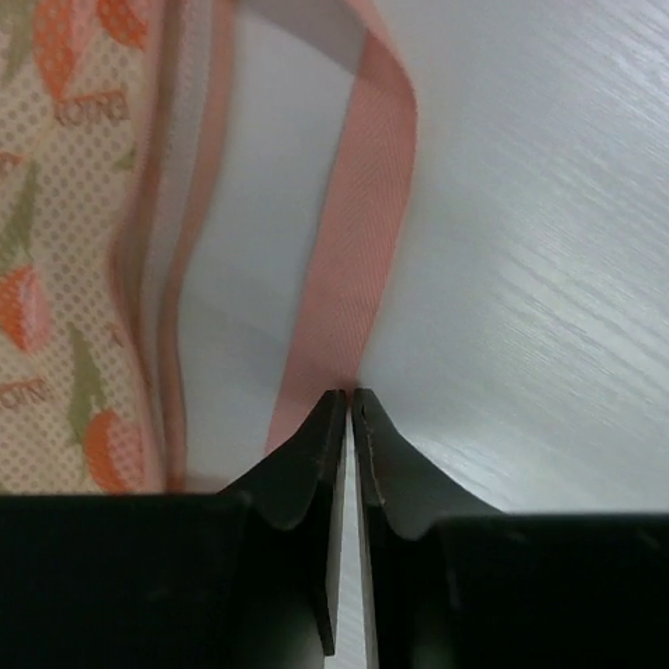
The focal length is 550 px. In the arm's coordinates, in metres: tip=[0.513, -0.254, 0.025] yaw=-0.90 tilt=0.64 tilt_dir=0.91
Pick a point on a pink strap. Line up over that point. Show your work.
Pink strap: at (368, 194)
Going straight down, the gripper lands at: (349, 405)
Error right in the picture ~ 0.007 m
Error up in the picture ~ 0.056 m
Picture right, in the arm's axes = (cos(yaw), sin(yaw)) = (cos(-0.90), sin(-0.90)) = (0.622, -0.783)
Picture up, in the arm's axes = (-sin(yaw), cos(yaw)) = (0.783, 0.622)
Move = error right * picture right + error up * picture up = 0.007 * (0.622, -0.783) + 0.056 * (0.783, 0.622) = (0.048, 0.029) m
Goal = tip + move = (0.513, -0.254) + (0.048, 0.029) = (0.561, -0.225) m
Length of the move = sqrt(0.048**2 + 0.029**2) = 0.056 m
Lined up before the move (within 0.02 m)? 0.056 >= 0.02, so no
